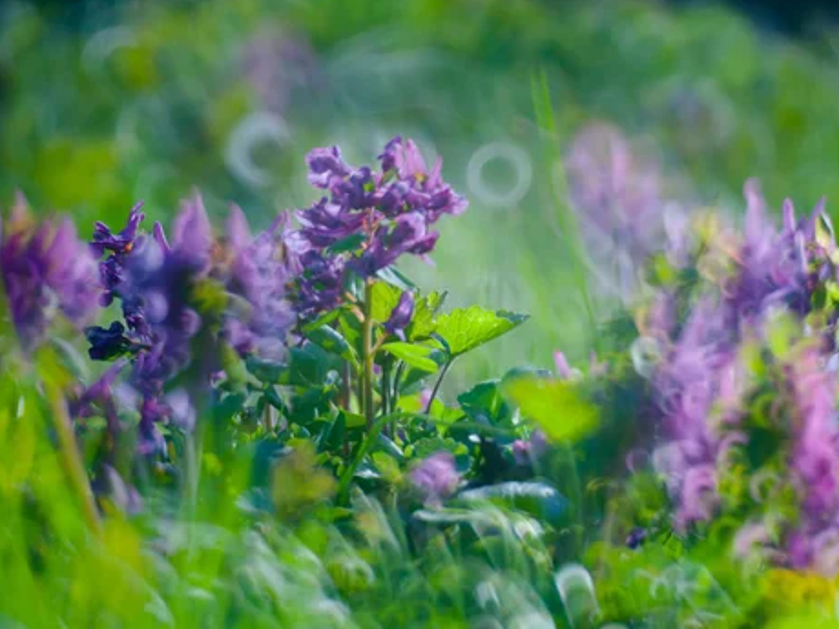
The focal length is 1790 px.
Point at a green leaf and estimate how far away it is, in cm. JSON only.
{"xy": [553, 407], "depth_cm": 53.4}
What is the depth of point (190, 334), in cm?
54.4
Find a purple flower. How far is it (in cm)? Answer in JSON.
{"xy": [154, 307], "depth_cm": 54.1}
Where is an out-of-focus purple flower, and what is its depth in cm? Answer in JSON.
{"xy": [693, 418], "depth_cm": 53.5}
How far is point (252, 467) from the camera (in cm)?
56.7
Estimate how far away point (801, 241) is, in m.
0.56
